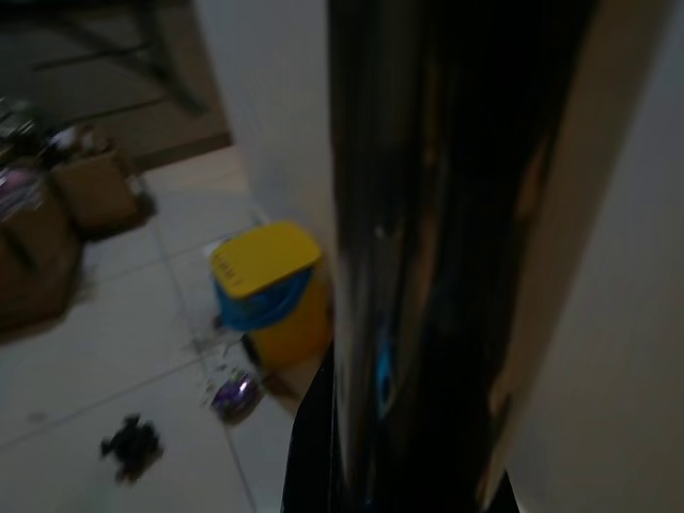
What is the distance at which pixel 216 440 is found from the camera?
0.928 meters

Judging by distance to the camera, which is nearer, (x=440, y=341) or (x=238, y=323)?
(x=440, y=341)

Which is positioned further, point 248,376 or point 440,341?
point 248,376

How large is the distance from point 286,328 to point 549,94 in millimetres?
937

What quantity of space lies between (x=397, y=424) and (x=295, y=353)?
3.214 ft

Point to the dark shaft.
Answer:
(428, 267)

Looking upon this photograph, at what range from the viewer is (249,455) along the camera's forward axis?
892 mm

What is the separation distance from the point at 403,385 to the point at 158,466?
3.249 ft

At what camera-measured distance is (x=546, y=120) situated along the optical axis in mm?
101

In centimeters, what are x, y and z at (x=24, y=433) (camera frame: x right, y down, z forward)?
(-74.9, 42.6, 102.0)

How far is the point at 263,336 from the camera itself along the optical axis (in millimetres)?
993

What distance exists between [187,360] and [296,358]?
0.305 metres

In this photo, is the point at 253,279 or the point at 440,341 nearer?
the point at 440,341

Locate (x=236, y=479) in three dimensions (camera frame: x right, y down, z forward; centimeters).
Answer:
(-20.8, 45.2, 85.8)

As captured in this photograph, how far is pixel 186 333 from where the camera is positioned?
3.964 feet

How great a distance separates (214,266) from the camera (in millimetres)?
1011

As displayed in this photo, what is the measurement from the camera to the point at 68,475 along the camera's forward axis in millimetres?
915

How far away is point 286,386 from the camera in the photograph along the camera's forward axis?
1007 mm
